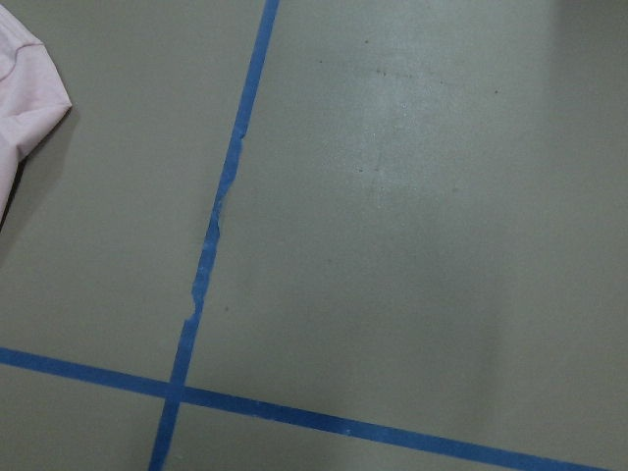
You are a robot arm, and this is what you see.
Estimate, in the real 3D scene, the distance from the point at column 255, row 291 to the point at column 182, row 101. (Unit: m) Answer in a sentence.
The 3D distance between the point at column 255, row 291 and the point at column 182, row 101 comes to 0.15 metres.
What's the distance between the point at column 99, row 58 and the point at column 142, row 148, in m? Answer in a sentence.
As the crow flies, the point at column 99, row 58 to the point at column 142, row 148 is 0.08 metres.
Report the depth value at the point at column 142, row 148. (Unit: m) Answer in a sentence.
The point at column 142, row 148 sits 0.32 metres from the camera.
